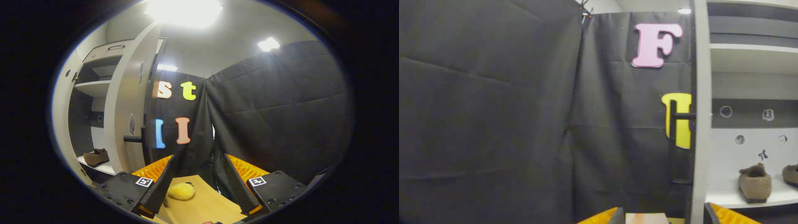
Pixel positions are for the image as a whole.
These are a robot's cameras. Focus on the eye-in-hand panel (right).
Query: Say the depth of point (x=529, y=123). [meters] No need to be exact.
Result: That's 0.91 m.
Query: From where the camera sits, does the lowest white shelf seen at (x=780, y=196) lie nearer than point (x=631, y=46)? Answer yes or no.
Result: yes
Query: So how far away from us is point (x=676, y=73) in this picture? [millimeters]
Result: Looks like 1021 mm.
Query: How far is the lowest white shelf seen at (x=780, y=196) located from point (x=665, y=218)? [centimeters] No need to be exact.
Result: Close to 51 cm.
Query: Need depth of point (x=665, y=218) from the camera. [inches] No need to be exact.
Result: About 29 in from the camera.
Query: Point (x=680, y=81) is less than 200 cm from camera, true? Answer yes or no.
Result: yes
